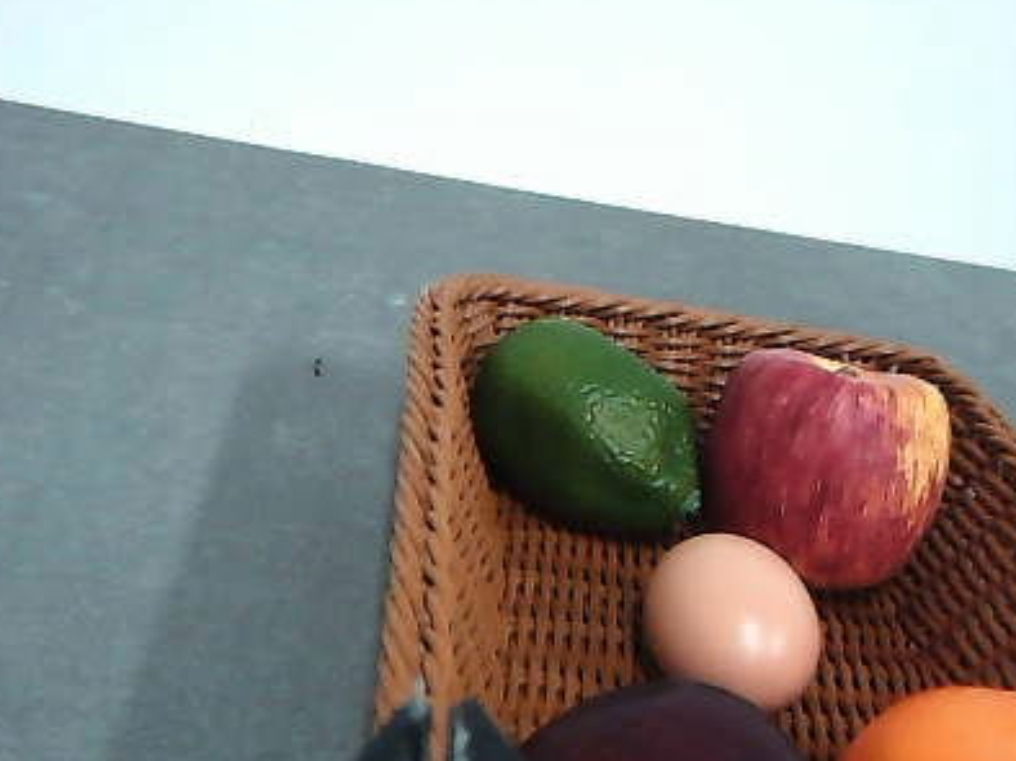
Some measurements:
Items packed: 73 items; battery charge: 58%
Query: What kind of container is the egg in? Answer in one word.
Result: Basket
Query: Set the gripper width for the green avocado at pixel <584, 426>: how wide is it?
Result: approximately 5.9 cm
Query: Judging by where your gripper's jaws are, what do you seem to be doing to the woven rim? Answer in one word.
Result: Grasping
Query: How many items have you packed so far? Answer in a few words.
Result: 73 items
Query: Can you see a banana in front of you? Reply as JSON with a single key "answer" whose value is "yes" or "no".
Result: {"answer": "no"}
